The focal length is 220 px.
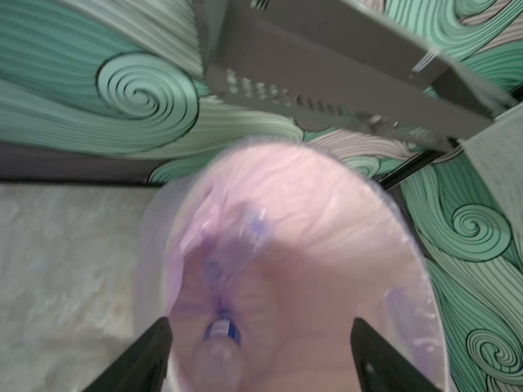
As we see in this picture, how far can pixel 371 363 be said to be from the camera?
0.077m

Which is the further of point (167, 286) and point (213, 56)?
point (213, 56)

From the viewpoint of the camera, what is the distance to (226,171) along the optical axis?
210 millimetres

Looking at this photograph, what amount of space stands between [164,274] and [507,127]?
0.704 m

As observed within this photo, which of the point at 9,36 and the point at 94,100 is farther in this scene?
the point at 94,100

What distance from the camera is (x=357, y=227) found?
28.1cm

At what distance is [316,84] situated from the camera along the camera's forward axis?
0.180 metres

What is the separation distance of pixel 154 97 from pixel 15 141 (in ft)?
0.722

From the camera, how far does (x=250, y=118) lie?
1.388 ft

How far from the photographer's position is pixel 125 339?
334mm

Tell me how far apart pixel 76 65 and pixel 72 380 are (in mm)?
389

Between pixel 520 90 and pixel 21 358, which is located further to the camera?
pixel 520 90

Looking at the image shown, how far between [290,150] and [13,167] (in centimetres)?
46.3

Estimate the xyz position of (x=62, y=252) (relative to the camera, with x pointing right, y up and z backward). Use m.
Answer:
(-0.324, -0.086, -0.353)

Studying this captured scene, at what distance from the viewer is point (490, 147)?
1.631 ft

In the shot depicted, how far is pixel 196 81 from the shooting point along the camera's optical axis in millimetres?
334

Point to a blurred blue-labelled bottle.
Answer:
[221, 333]

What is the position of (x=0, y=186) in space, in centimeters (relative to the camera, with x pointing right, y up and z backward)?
(-43.1, 1.6, -36.1)
